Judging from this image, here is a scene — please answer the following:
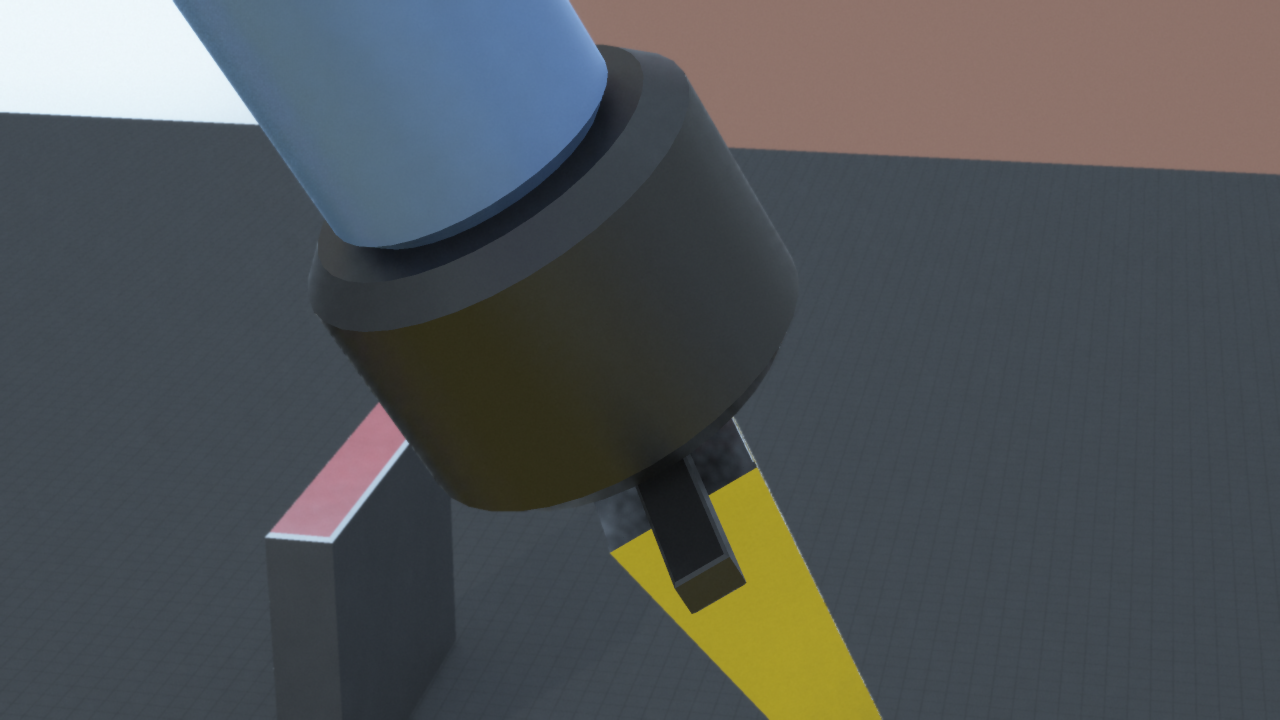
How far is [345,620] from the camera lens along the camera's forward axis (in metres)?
2.420

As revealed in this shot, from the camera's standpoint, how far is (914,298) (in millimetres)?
4011

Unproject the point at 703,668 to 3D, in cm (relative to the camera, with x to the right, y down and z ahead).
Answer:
(7.4, 35.9, 278.3)

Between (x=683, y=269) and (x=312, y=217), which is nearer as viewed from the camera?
(x=683, y=269)

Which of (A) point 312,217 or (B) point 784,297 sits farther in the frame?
(A) point 312,217

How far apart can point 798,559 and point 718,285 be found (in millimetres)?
48

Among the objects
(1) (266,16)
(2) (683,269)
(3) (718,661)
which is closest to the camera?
(1) (266,16)

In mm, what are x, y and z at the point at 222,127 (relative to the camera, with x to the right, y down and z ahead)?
(-886, -493, 5078)

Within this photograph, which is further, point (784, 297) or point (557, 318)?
point (784, 297)

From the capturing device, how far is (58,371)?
12.178 ft

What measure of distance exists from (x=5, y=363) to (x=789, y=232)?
1.426 m

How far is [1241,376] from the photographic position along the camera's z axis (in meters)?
3.659

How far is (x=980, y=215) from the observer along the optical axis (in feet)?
14.601

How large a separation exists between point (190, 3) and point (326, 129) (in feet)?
0.079

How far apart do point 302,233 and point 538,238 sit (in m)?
4.100

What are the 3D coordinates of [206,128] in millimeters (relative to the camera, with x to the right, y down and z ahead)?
(-919, -491, 5071)

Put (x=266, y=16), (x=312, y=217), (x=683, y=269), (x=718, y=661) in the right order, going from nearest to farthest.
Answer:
(x=266, y=16), (x=683, y=269), (x=718, y=661), (x=312, y=217)

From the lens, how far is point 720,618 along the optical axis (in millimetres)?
362

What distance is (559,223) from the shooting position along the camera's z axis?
323mm

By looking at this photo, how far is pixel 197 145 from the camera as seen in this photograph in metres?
4.945

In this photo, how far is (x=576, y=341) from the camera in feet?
1.073

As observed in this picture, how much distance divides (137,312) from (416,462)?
1472 millimetres

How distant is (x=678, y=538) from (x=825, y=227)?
13.384 feet
